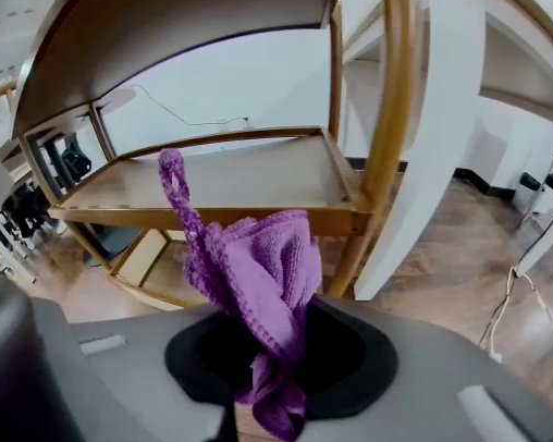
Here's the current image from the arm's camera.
Input: Let me know the depth of the spot at (389, 230).
Output: about 0.269 m
Input: What distance is the spot at (416, 294) from the camera at?
Output: about 0.424 m
Input: Tell me whether the spot at (367, 215) is closer to the camera than the spot at (413, 317). Yes or no?
Output: yes
Input: For the spot at (400, 82) and the spot at (378, 135), which is farther from the camera?
Output: the spot at (378, 135)
Input: From this vantage point, how far off is the spot at (170, 271)?
Output: about 0.554 m
